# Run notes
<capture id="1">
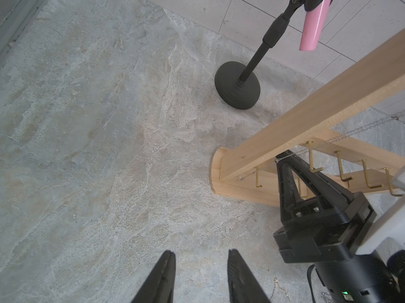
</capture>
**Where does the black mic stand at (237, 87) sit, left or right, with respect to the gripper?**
Right, no doubt.

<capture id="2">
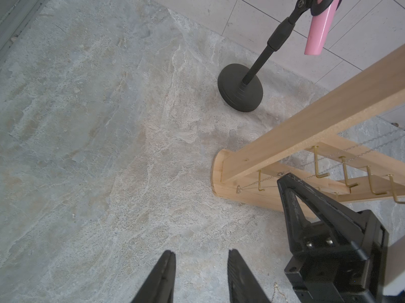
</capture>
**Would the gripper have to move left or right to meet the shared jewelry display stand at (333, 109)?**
Right for the shared jewelry display stand at (333, 109).

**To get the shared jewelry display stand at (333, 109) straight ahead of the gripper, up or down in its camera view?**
Up, in the camera frame.

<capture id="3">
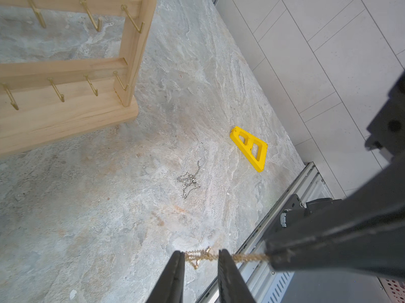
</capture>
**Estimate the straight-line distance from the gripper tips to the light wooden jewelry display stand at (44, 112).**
It measures 11.7 inches.

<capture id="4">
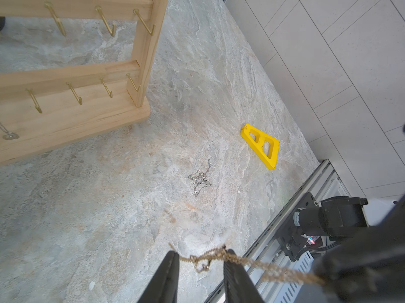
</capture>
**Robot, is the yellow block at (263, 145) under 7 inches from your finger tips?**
no

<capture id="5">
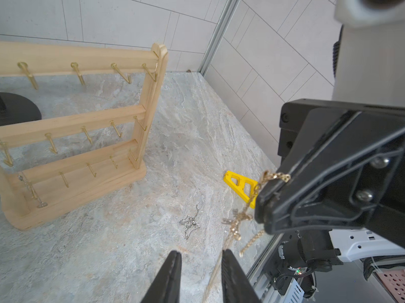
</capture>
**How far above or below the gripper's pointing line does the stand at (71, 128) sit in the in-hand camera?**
Should be 0.8 inches up.

